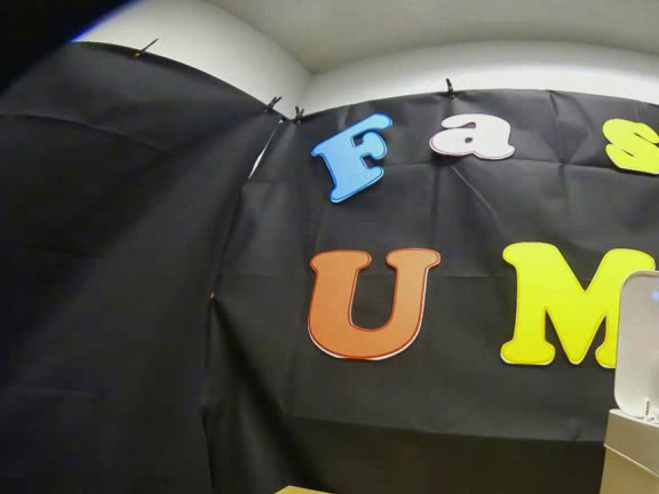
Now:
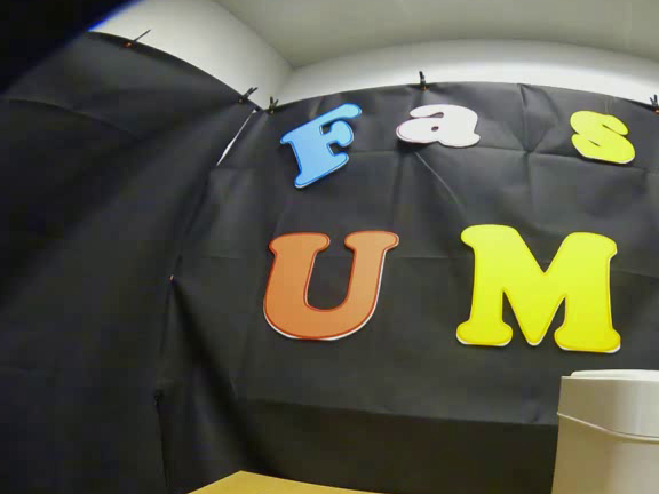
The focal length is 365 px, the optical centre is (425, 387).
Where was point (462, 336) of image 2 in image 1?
[507, 356]
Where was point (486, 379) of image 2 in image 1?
[531, 397]
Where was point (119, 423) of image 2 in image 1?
[165, 442]
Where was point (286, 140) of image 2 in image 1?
[317, 152]
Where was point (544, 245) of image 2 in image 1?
[583, 262]
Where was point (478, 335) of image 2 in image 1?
[522, 354]
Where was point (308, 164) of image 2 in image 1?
[342, 178]
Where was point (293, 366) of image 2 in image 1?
[340, 385]
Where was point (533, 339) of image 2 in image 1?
[575, 357]
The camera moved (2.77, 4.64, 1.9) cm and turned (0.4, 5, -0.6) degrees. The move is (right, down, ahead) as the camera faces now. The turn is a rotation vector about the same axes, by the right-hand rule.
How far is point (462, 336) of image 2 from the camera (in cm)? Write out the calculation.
In image 1: (507, 356)
Lens distortion: too large to triangulate
Depth by eye ≈ 68.8 cm
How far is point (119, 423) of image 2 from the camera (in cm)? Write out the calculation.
In image 1: (165, 442)
Lens distortion: too large to triangulate
Depth by eye ≈ 55.9 cm
